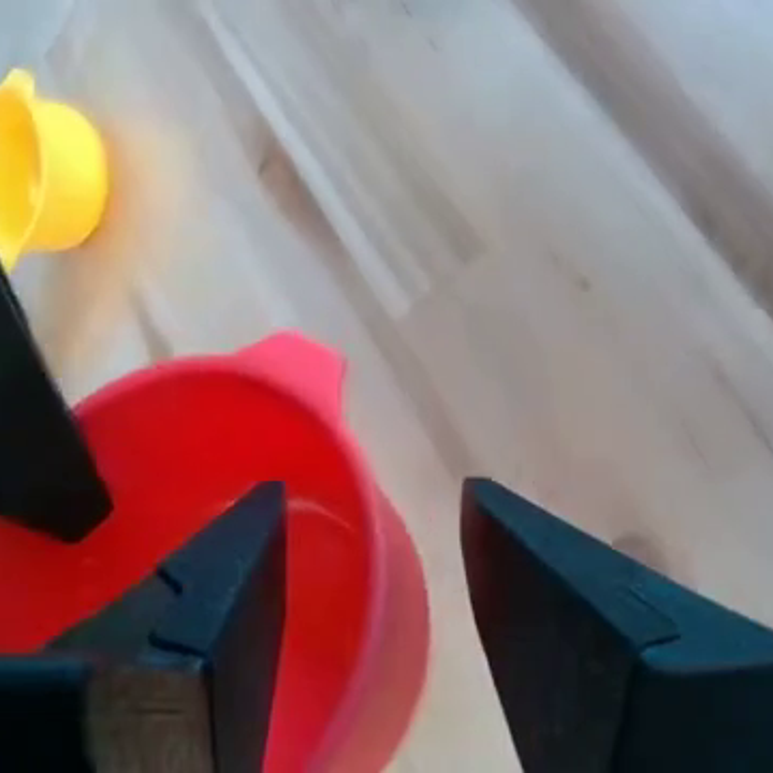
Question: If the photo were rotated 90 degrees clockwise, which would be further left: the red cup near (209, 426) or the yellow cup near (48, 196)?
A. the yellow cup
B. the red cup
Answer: B

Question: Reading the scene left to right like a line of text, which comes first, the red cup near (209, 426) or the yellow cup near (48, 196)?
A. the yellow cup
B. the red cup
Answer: A

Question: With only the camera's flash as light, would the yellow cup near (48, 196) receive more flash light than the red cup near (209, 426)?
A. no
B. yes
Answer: A

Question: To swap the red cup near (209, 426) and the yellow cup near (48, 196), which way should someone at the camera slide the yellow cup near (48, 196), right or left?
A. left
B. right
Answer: B

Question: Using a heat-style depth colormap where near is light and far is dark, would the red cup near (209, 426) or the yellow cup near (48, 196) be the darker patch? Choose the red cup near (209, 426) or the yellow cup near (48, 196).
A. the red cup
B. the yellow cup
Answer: B

